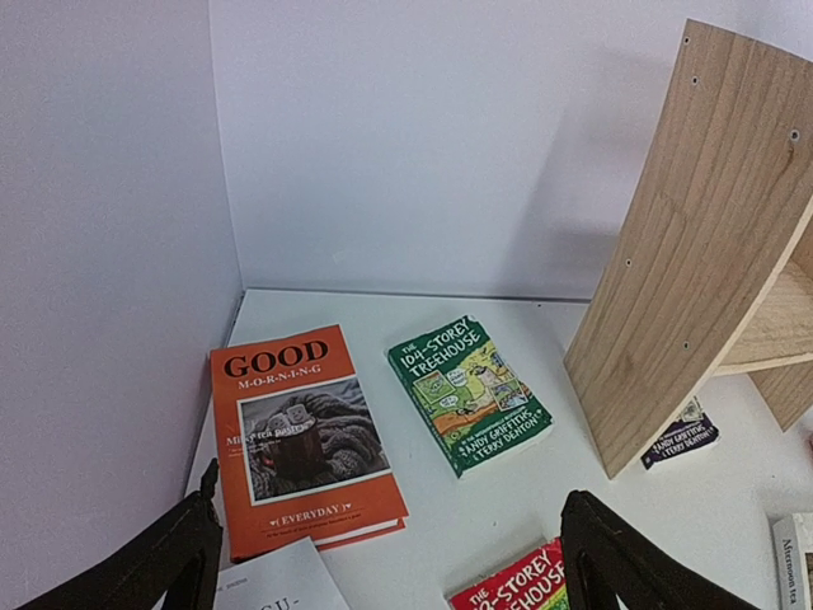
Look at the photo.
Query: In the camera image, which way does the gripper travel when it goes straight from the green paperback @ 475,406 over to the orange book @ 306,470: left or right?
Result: left
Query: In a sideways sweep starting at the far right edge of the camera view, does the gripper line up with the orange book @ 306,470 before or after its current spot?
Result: after
